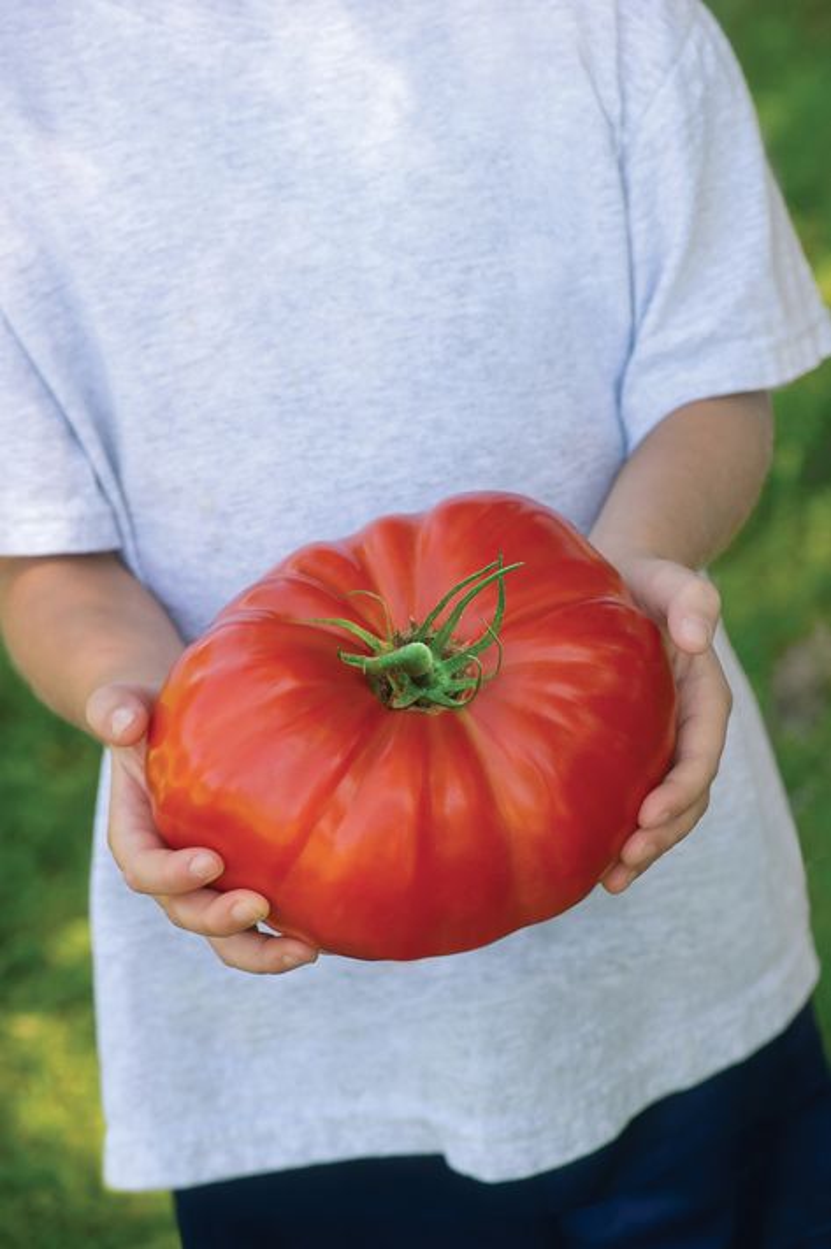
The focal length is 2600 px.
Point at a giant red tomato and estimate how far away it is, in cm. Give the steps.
Pixel: (417, 729)
Endpoints: (158, 824), (659, 640)
Apparent span = √((659 − 158)² + (824 − 640)²) = 534 px
Real span ≈ 14.2 cm
Depth = focal length × real span ÷ apparent span = 2600 × 14.2 ÷ 534 = 69.1 cm
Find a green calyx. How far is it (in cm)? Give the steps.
Pixel: (429, 650)
Endpoints: (369, 684), (520, 566)
Apparent span = √((520 − 369)² + (684 − 566)²) = 192 px
Real span ≈ 5.1 cm
Depth = focal length × real span ÷ apparent span = 2600 × 5.1 ÷ 192 = 69.1 cm
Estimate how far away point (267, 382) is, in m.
0.843
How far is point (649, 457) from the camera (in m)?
0.860
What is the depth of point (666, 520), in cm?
83.6
